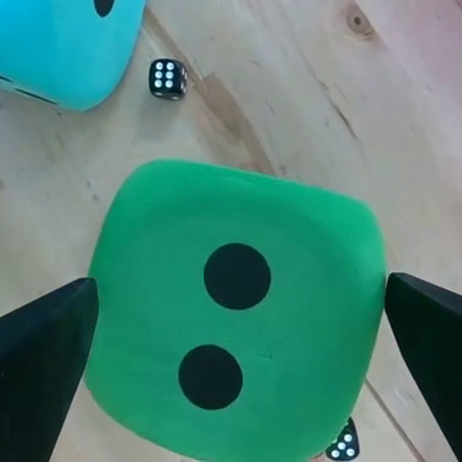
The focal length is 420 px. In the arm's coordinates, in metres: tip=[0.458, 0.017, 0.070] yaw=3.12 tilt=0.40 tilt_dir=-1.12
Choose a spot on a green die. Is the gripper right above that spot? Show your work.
Green die: pixel (238, 270)
Spot straight below the gripper: (253, 301)
Error right in the image ≈ -0.003 m
Error up in the image ≈ 0.008 m
Image right, in the arm's axes = (cos(yaw), sin(yaw)) = (cos(3.12), sin(3.12)) = (-1.000, 0.022)
Image up, in the arm's axes = (-sin(yaw), cos(yaw)) = (-0.022, -1.000)
Move = error right · image right + error up · image up = -0.003 · (-1.000, 0.022) + 0.008 · (-0.022, -1.000) = (0.003, -0.008) m
Goal = tip + move = (0.458, 0.017) + (0.003, -0.008) = (0.461, 0.009) m
Length of the move = √(0.003² + (-0.008)²) = 0.009 m
Lined up (within 0.02 m)? 0.009 < 0.02, so yes
